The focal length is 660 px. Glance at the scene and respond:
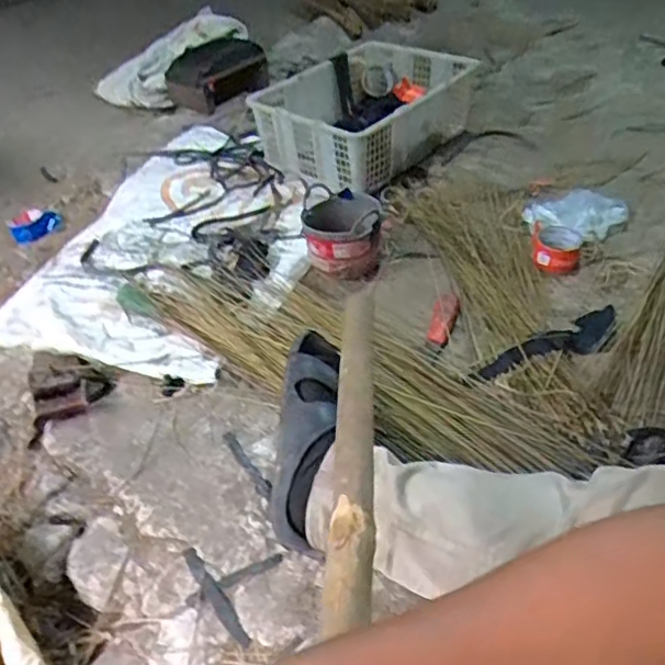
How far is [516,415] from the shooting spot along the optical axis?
0.90 m

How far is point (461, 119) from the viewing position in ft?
4.83

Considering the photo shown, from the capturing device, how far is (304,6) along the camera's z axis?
2.11m

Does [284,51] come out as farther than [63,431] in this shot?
Yes

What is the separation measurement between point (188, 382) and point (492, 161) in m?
0.85

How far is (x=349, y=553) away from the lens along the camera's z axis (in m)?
0.46

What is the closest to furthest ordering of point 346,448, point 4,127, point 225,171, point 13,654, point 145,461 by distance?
point 346,448 → point 13,654 → point 145,461 → point 225,171 → point 4,127

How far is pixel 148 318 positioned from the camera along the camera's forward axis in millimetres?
1092

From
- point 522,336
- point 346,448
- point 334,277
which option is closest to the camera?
point 346,448

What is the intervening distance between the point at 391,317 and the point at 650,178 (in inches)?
29.83

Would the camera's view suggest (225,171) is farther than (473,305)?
Yes

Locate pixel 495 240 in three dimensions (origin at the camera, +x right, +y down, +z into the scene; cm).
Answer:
(29.7, -16.7, 120.1)

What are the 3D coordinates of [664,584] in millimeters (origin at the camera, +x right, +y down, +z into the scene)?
(145, 110, 288)

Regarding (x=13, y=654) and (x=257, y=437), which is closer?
(x=13, y=654)

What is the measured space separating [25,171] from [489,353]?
47.76 inches

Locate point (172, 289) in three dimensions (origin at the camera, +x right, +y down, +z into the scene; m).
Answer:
(-0.274, -0.074, 1.133)

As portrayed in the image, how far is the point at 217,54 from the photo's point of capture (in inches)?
65.18

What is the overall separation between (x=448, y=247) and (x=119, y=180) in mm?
734

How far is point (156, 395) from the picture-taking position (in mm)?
976

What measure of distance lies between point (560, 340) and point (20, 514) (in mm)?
815

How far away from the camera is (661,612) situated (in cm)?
29.0

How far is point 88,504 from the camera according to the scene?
0.86 metres

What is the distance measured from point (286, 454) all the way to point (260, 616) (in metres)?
0.18
